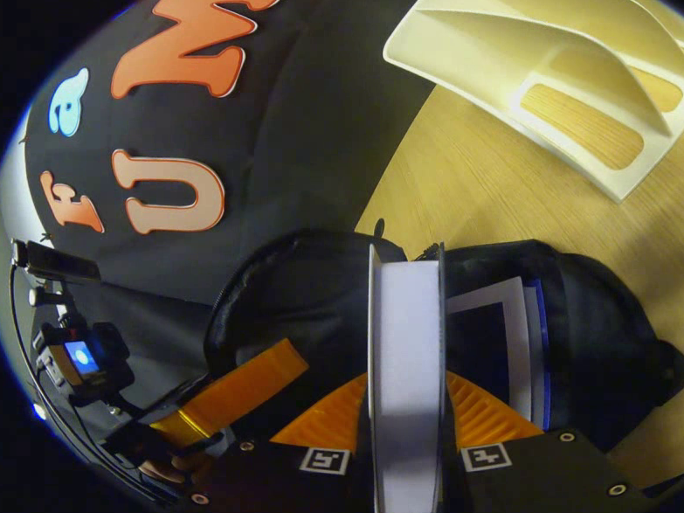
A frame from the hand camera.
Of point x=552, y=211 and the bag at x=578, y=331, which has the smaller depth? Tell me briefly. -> Looks like the bag at x=578, y=331.
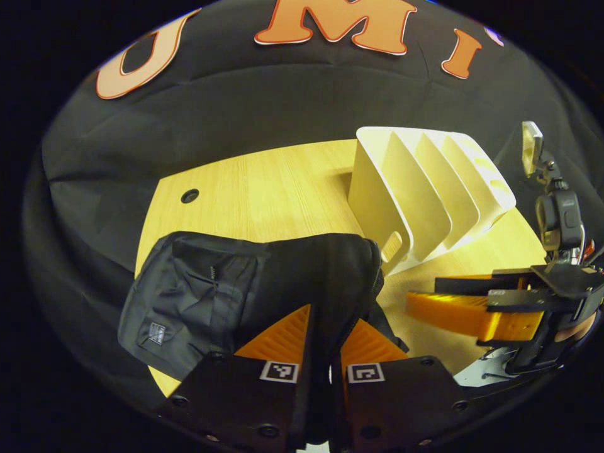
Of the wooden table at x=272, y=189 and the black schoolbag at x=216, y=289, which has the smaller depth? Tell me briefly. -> Looks like the black schoolbag.
